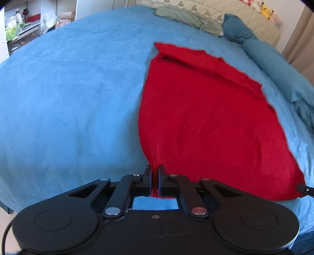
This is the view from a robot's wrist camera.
Operator: Estimate the distance between the camera and the teal pillow @ (235, 29). (in inches) Return JSON.
Robot: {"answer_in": 41.2}
Operator: Is the blue blanket @ (68, 98) nearer than 20 in to the camera or not? Return JSON.
Robot: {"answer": true}
Operator: Does the surface at (69, 133) appear closer to the camera than the red knitted garment @ (206, 117) in this picture? Return JSON.
Robot: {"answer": true}
Operator: State how much farther from the camera the surface at (184, 117) is than the surface at (147, 182). (in inches) Return JSON.
Robot: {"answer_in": 5.0}
